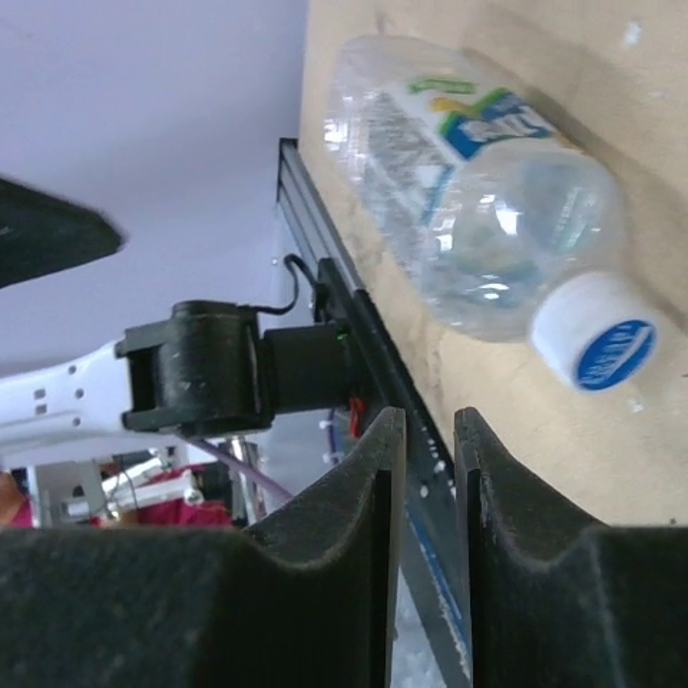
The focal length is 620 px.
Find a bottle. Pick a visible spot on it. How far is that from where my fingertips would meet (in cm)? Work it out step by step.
Where the fingertips would meet: at (429, 418), depth ≈ 15.0 cm
Bottle: at (493, 204), depth ≈ 17.4 cm
Ahead = object depth - fingertip depth = 17.4 - 15.0 = 2.4 cm
Right of the fingertips ≈ 1.8 cm
Down from the fingertips ≈ -5.7 cm
Distance = √(ahead² + right² + down²) = √(2.4² + 1.8² + (-5.7)²) = 6.4 cm
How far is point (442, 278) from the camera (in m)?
0.190
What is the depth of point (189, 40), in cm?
54.1
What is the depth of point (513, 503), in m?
0.087
